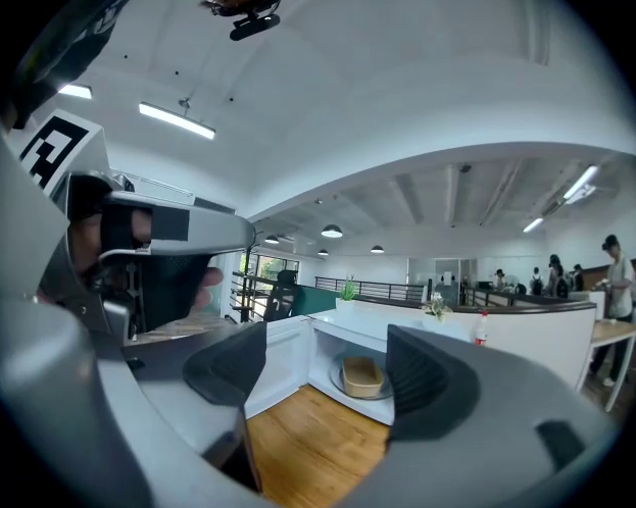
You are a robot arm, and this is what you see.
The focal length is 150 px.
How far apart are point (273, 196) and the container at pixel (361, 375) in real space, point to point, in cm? Around 250.1cm
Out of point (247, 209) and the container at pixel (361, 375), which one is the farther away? Point (247, 209)
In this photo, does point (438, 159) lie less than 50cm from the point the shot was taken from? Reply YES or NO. NO
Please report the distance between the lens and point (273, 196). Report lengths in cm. Around 235.0cm
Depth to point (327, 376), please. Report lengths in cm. Around 41.9cm
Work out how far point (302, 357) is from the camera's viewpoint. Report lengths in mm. Around 416mm
